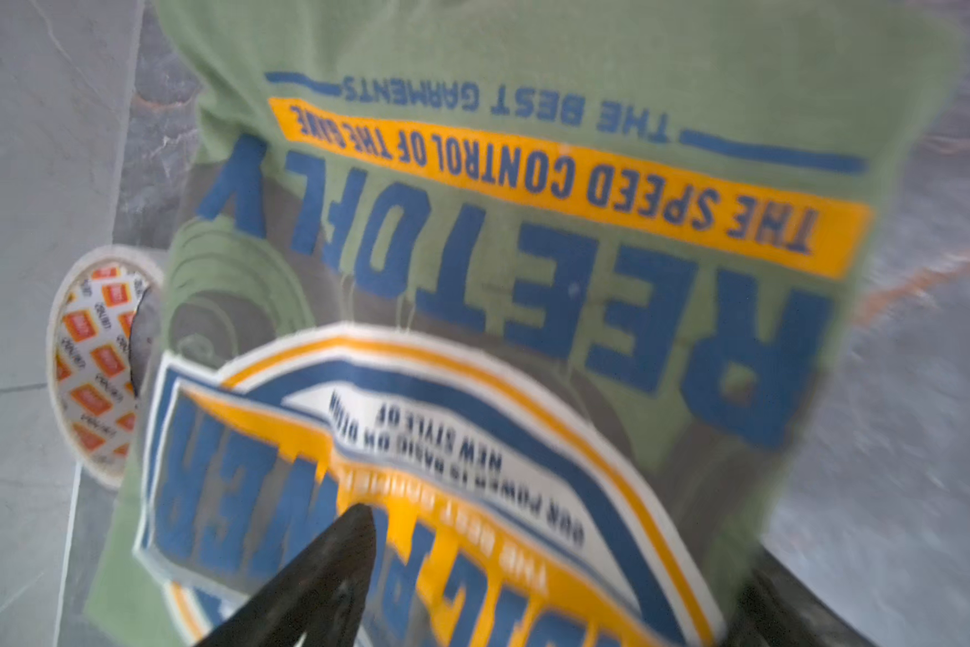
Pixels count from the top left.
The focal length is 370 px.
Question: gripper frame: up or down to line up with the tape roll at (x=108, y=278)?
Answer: Up.

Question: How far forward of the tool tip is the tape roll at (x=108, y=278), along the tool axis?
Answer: 0.090 m.

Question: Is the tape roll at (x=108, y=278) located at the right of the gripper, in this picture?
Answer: No.

